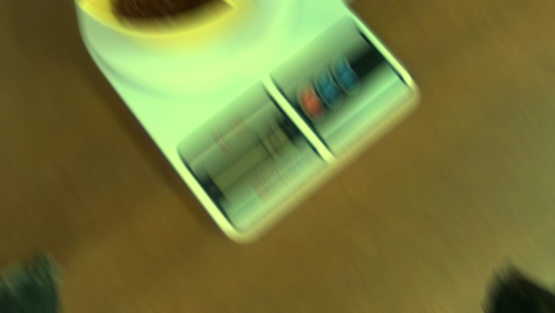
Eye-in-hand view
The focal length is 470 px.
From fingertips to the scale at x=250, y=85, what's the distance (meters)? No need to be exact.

My estimate: 0.21 m.

